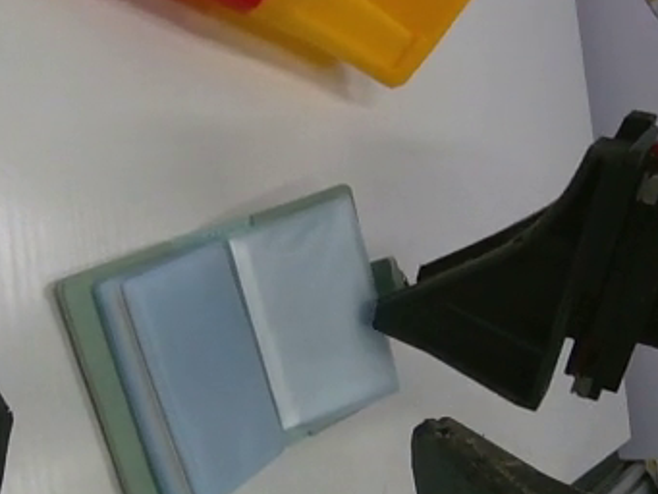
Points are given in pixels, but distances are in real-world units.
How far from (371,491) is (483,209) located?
24.0 cm

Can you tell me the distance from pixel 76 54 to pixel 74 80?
0.01 m

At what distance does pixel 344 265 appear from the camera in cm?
34.1

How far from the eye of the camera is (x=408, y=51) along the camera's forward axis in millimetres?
406

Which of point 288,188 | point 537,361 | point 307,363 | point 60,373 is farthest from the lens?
point 288,188

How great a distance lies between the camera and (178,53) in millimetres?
326

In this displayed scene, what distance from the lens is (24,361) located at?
0.24 m

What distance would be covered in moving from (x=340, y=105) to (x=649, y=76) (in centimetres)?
47.9

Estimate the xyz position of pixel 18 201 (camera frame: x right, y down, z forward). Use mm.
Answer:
(-105, -16, 249)

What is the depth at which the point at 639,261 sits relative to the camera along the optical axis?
0.27 m

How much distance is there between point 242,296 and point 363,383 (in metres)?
0.07

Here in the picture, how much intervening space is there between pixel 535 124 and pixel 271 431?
0.44 m

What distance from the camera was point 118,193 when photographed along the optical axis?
0.936 feet

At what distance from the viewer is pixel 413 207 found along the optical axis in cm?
47.3

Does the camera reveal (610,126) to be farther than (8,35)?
Yes

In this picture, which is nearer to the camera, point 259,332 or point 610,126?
point 259,332

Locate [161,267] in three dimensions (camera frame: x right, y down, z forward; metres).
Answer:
(-0.063, 0.008, 0.278)

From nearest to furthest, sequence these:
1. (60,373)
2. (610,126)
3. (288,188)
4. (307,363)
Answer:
1. (60,373)
2. (307,363)
3. (288,188)
4. (610,126)

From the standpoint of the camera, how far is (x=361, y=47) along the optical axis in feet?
1.26

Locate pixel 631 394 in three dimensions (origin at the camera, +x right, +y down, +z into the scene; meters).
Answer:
(0.307, 0.152, 0.796)

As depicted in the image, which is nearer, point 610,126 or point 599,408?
point 599,408

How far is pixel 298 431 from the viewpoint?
33.1 centimetres

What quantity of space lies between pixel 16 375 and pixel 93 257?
0.05 metres
